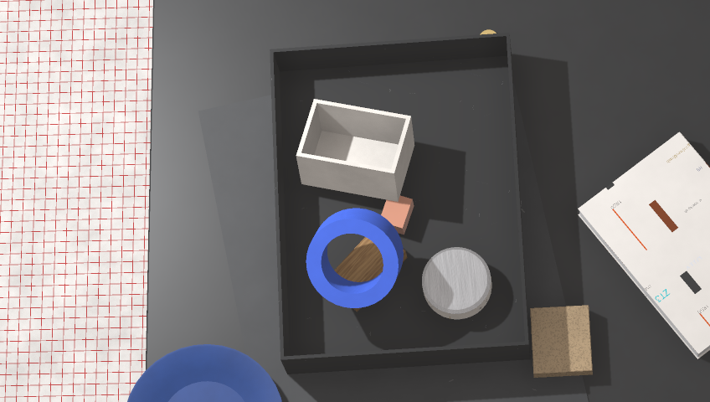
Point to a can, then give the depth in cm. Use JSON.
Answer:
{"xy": [456, 283], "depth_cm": 342.4}

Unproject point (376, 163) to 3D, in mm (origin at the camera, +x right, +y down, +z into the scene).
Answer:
(27, -47, 3491)

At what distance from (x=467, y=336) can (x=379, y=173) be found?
0.749ft

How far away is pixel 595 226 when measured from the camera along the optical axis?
3442 millimetres

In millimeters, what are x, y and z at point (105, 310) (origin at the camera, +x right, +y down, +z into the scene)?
(-374, 163, 4181)

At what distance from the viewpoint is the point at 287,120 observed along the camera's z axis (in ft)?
11.62

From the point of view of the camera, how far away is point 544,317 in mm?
3417

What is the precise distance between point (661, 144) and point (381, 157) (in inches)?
13.82

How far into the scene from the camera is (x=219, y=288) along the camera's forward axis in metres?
3.49

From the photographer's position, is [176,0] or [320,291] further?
[176,0]

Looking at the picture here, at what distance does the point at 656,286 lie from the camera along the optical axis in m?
3.41

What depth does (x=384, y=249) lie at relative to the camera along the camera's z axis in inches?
132.34

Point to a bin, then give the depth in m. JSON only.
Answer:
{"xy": [355, 150], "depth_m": 3.504}

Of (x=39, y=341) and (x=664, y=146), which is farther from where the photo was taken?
(x=39, y=341)

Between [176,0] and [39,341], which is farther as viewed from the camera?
[39,341]

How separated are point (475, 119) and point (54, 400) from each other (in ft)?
3.13

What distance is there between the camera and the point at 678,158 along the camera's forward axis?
3459 millimetres

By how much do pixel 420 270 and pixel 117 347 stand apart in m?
0.83

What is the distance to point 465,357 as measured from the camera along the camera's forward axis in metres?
3.40
